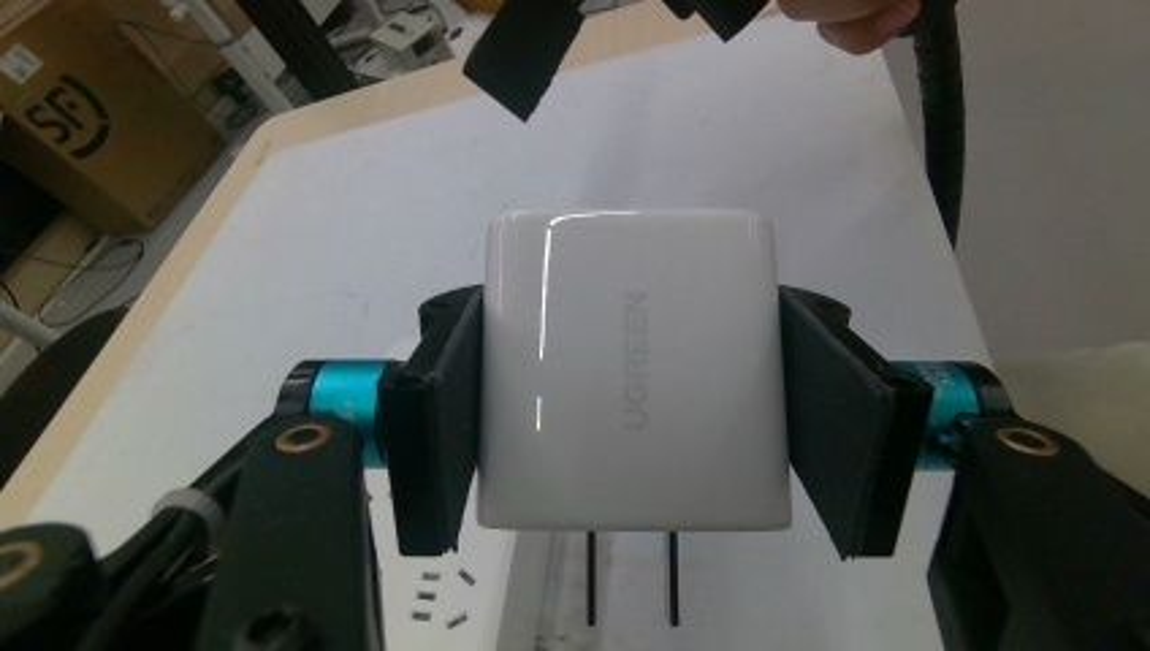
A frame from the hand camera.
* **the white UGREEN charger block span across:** 47mm
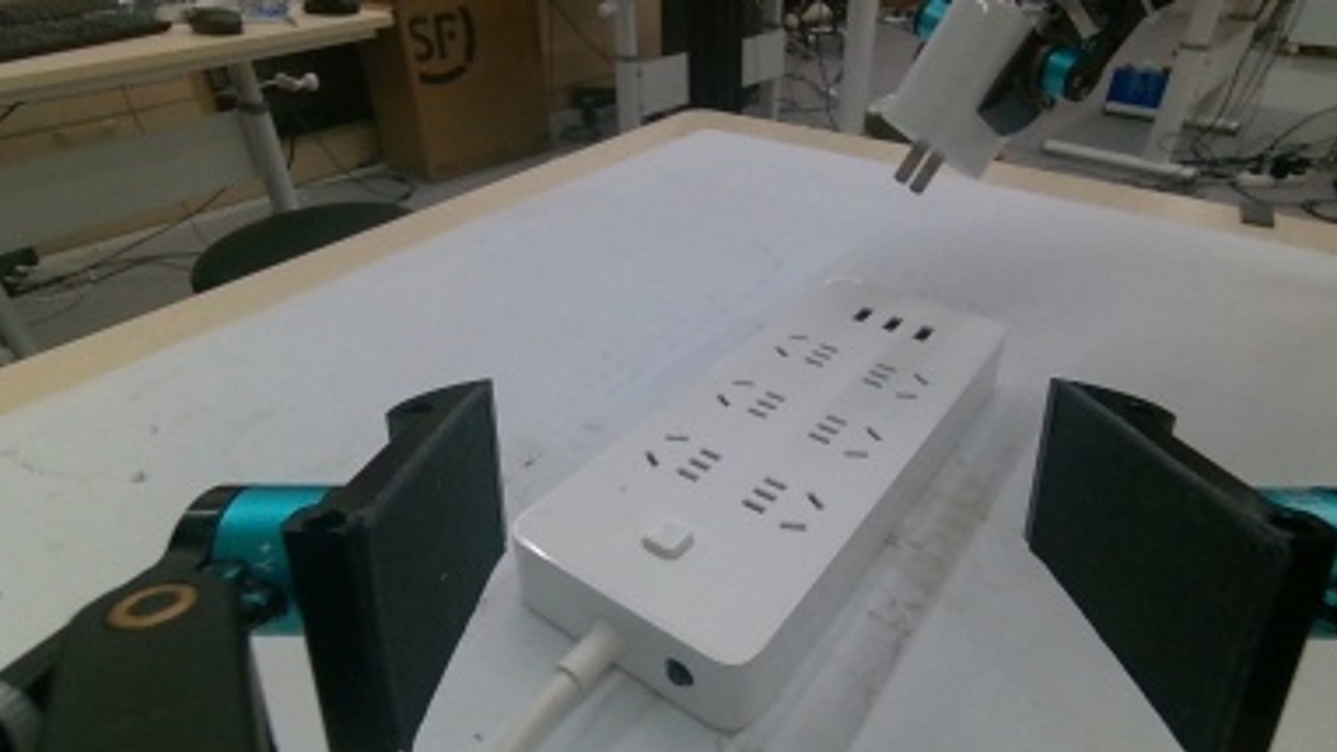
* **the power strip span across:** 88mm
